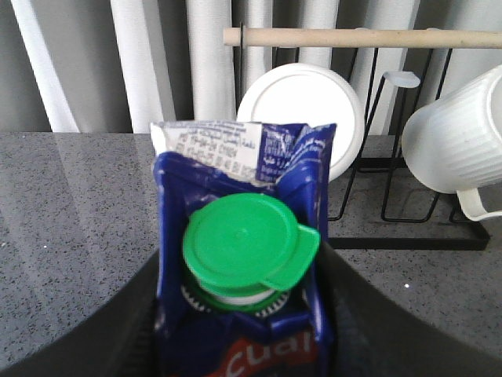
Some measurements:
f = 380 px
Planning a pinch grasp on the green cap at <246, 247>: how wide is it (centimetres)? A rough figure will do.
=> around 3 centimetres
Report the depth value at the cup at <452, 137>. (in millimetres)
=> around 277 millimetres
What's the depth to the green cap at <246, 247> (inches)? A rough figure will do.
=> around 4 inches
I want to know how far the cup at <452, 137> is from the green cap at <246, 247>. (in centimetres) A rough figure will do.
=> around 24 centimetres
